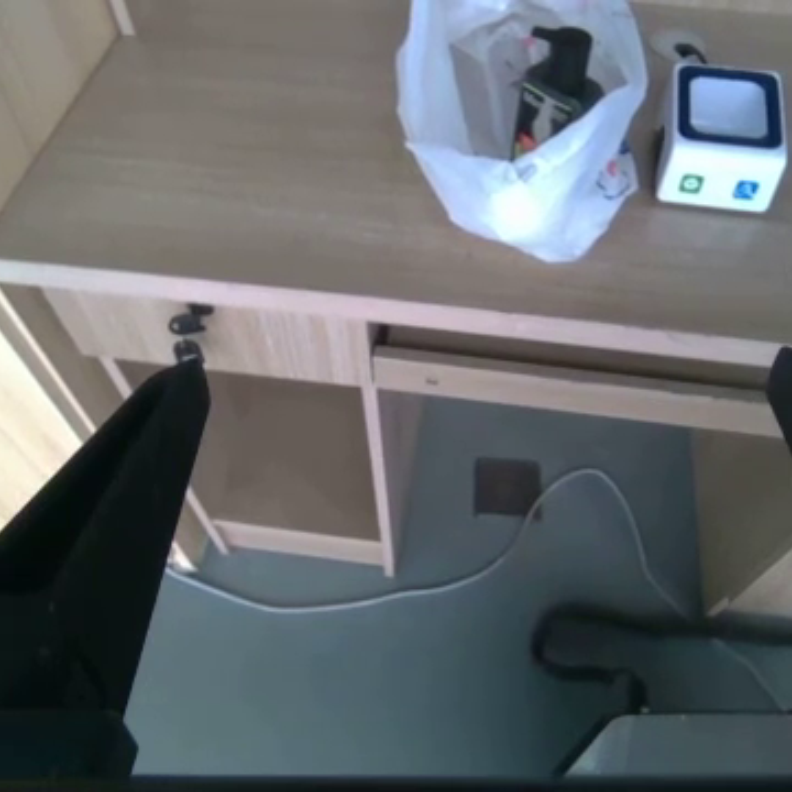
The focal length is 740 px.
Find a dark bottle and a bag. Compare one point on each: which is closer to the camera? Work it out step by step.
Dark bottle: at (562, 91), depth: about 52.3 cm
Bag: at (537, 201), depth: about 46.6 cm
Compare the depths: 46.6 < 52.3
Closer: bag
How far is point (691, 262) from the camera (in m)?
0.561
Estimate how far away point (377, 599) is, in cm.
109.8
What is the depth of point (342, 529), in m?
1.045
